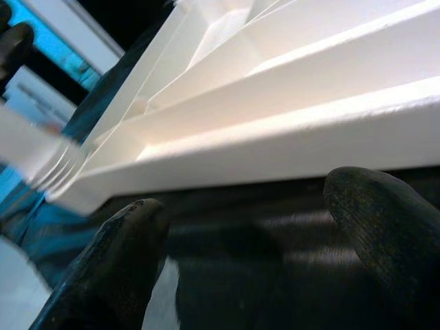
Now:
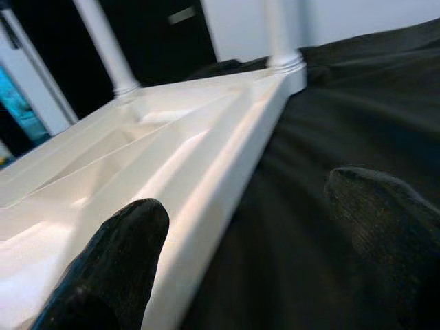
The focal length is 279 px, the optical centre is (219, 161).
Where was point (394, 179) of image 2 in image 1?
on the gripper
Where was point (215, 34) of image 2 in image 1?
out of view
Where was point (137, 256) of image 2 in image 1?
on the gripper
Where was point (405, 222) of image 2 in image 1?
on the gripper
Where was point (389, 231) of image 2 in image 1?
on the gripper
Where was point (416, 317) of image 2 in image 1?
on the gripper
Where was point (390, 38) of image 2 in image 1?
out of view
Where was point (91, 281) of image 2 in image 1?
on the gripper
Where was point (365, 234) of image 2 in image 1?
on the gripper
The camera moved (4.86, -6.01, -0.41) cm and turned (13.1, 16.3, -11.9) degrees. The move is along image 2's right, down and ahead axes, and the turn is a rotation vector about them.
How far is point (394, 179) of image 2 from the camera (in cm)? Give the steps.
Same point in image 1: it moves with the camera, so can't triangulate
Depth by eye ≈ 8.0 cm
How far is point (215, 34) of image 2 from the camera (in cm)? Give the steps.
Same point in image 1: out of view, so can't triangulate
Depth by eye ≈ 59.7 cm
